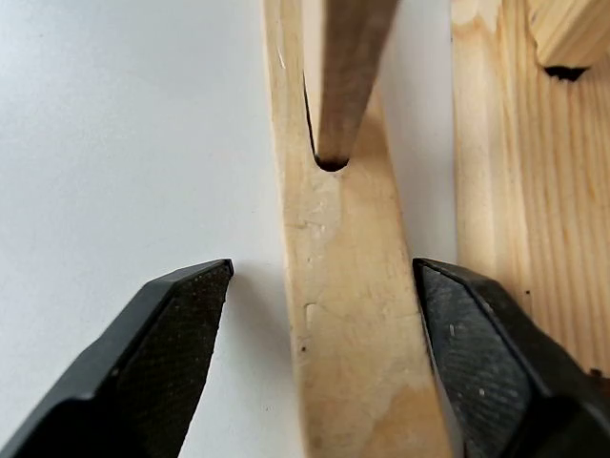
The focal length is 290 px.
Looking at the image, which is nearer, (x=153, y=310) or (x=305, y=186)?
(x=153, y=310)

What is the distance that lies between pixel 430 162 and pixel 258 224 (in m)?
0.075

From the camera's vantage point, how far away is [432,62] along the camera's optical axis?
0.424 ft

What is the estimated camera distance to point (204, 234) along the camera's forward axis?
4.12 inches

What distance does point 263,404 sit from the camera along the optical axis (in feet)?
0.312

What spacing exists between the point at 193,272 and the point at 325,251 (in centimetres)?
3.8

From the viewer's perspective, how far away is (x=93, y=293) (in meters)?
0.099

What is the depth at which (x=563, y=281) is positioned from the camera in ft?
0.317

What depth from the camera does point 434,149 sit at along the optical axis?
122 mm

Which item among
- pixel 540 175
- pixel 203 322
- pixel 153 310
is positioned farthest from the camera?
pixel 540 175

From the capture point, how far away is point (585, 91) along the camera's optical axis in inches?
4.31

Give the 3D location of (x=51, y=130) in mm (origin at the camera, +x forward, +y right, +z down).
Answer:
(107, -98, -44)

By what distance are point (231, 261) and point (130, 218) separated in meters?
0.040

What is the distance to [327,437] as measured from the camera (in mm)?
75

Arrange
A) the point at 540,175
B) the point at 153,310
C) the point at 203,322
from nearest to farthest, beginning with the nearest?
the point at 153,310, the point at 203,322, the point at 540,175

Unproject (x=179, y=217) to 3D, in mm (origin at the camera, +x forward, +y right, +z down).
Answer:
(105, -49, -11)

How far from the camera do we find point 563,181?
0.337 ft

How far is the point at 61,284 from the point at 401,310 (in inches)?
4.42

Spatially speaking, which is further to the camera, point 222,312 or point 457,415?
point 222,312

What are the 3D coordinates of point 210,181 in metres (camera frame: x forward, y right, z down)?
(0.107, -0.039, -0.025)

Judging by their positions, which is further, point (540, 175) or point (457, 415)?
point (540, 175)

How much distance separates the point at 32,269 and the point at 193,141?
70 mm

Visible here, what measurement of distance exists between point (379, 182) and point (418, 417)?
0.065 m
